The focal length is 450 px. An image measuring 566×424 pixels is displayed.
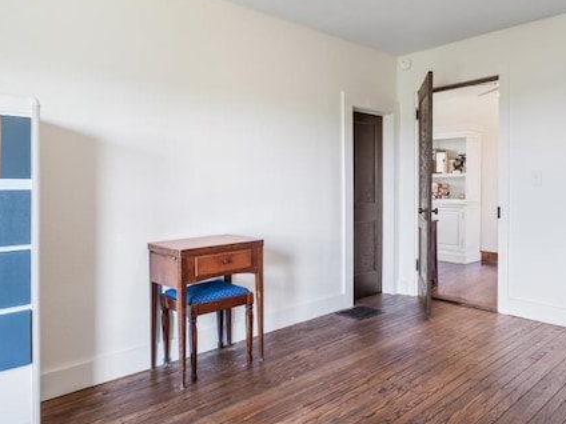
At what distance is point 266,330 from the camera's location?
11.8 ft

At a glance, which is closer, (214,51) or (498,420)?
(498,420)

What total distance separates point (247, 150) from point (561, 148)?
2557mm

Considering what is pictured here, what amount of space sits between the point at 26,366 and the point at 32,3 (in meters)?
1.88

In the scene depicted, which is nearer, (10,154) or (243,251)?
(10,154)

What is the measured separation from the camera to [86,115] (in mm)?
2696

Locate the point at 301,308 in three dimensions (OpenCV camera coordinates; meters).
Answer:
(0.16, 0.82, 3.86)

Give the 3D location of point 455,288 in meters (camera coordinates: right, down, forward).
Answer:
(1.94, 0.85, 4.89)

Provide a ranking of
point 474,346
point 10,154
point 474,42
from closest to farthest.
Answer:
point 10,154
point 474,346
point 474,42

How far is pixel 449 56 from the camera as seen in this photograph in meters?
4.19

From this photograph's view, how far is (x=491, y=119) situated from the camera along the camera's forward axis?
6.65 meters

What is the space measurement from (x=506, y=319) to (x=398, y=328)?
3.26 feet

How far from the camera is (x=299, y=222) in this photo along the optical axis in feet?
12.6

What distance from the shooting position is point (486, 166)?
6.66 m

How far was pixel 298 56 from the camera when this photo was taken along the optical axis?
3.75m

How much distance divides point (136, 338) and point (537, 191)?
3305mm

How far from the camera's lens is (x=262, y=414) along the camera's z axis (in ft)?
7.82

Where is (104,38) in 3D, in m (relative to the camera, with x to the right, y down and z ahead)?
(-1.07, -1.06, 2.72)

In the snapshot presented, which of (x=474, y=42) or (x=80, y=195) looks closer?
(x=80, y=195)

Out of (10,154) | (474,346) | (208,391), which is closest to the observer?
(10,154)

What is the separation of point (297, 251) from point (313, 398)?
4.87 ft

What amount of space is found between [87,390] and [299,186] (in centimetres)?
209

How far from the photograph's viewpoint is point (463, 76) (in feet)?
13.4
